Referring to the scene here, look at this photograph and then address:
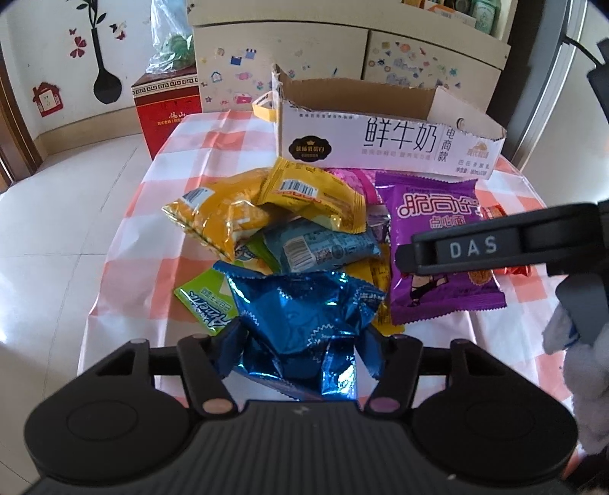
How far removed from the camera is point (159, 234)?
238 mm

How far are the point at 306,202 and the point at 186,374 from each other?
0.15m

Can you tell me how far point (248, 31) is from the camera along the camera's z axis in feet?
1.03

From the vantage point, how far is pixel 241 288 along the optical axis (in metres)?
0.14

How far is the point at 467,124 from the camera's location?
33.3cm

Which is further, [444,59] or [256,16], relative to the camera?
[444,59]

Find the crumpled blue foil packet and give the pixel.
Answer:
[305, 308]

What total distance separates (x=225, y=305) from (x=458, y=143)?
0.29 m

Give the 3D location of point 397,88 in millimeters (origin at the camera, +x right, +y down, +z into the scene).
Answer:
(160, -278, 391)

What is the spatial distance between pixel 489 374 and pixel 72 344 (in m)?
0.67

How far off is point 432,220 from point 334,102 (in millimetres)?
313

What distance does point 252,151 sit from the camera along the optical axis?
32.6 centimetres

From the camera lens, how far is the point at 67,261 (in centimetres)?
54.0

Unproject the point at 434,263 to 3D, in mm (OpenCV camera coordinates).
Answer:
(59, 3, 116)

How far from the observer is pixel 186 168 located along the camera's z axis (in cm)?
29.9

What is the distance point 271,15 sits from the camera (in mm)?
296

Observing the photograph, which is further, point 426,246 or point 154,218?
point 154,218

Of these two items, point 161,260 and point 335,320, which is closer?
point 335,320
